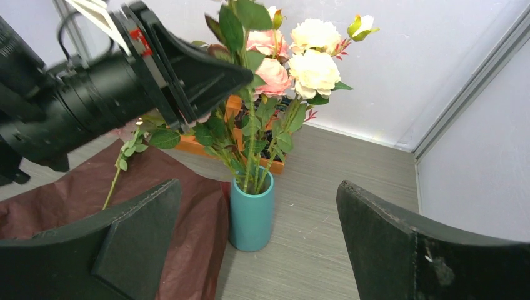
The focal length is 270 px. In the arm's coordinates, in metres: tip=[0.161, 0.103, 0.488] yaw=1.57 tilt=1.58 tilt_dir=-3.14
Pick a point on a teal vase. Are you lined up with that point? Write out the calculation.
Teal vase: at (250, 206)
Where the gripper would land if it went straight down: below the picture
Error right in the picture ~ 0.009 m
Error up in the picture ~ 0.153 m
Picture right, in the arm's axes = (cos(yaw), sin(yaw)) = (cos(1.57), sin(1.57)) = (0.001, 1.000)
Picture up, in the arm's axes = (-sin(yaw), cos(yaw)) = (-1.000, 0.001)
Move = error right * picture right + error up * picture up = 0.009 * (0.001, 1.000) + 0.153 * (-1.000, 0.001) = (-0.153, 0.009) m
New position = tip + move = (0.161, 0.103) + (-0.153, 0.009) = (0.008, 0.112) m
Length of the move = sqrt((-0.153)**2 + 0.009**2) = 0.153 m
Lined up (within 0.02 m)? 0.153 >= 0.02, so no
